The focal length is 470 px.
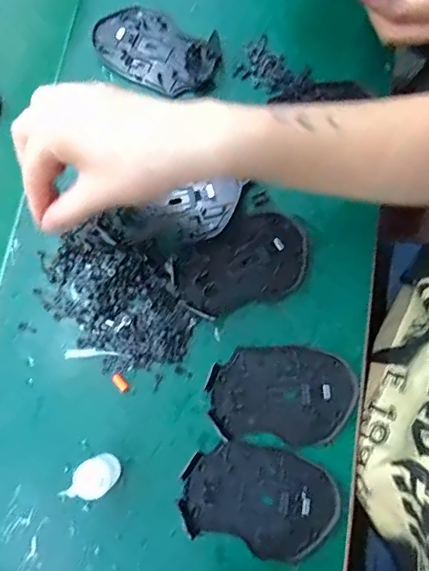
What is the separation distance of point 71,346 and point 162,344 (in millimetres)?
71

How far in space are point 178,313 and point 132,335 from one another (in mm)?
40

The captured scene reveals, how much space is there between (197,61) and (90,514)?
385 millimetres

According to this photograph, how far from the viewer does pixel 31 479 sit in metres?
0.358

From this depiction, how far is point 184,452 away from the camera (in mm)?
357

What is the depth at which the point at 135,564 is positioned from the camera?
34.1 centimetres

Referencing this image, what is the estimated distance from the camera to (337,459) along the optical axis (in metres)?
0.359

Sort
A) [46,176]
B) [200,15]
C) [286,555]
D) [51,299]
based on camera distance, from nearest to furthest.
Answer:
1. [46,176]
2. [286,555]
3. [51,299]
4. [200,15]

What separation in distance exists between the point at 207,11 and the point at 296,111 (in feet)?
0.735

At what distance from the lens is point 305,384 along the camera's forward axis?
0.370 m

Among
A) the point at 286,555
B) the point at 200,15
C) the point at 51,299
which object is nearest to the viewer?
the point at 286,555

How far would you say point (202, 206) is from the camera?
38.3 cm

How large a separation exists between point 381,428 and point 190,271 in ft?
0.634

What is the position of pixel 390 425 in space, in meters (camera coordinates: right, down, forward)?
(0.135, 0.107, 0.359)

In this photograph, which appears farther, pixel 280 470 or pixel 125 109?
pixel 280 470

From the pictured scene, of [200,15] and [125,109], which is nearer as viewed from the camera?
[125,109]

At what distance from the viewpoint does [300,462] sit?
1.167ft

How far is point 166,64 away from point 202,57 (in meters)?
0.034

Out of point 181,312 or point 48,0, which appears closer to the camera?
point 181,312

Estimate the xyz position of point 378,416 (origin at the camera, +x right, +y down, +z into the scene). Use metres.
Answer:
(0.129, 0.104, 0.370)

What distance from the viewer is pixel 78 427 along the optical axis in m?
0.365

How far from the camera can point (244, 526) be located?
1.127ft

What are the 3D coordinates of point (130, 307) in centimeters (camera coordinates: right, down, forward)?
(-6.7, 1.8, 37.6)
